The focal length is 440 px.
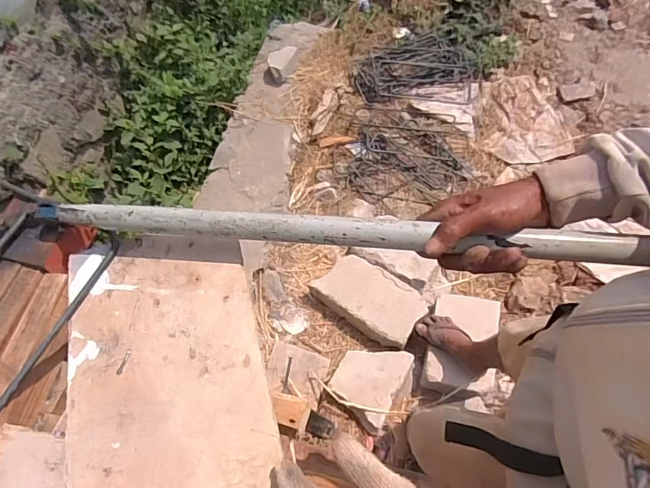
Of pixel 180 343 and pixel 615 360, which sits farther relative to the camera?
pixel 180 343

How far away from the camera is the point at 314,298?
1.586 metres

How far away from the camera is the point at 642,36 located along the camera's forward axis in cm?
221.4

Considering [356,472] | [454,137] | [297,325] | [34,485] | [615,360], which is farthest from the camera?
[454,137]

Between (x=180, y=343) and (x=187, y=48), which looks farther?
(x=187, y=48)

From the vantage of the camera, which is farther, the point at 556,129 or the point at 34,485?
the point at 556,129

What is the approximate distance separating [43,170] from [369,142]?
1.315 meters

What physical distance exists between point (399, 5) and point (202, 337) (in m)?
2.203

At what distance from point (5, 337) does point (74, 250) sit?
0.122 metres

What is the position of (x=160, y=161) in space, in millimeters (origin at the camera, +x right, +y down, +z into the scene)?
(-821, -407, 2164)

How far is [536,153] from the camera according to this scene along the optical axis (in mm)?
1894

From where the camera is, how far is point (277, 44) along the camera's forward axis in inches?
88.26

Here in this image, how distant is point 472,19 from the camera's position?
2230 mm

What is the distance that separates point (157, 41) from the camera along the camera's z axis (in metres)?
2.237

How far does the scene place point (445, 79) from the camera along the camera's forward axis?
2.009m

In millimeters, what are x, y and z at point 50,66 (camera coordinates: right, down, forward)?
(-1144, -736, 1814)

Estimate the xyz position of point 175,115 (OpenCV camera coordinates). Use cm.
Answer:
(-74.8, -63.9, 218.6)

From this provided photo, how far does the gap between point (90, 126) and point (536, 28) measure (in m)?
2.186

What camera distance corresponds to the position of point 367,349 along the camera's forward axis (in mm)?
1482

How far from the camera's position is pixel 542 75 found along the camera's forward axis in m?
2.104

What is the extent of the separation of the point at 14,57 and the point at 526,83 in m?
2.156

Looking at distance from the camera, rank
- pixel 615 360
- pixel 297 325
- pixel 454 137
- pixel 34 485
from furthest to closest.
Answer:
pixel 454 137, pixel 297 325, pixel 34 485, pixel 615 360

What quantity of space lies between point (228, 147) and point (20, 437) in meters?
1.616
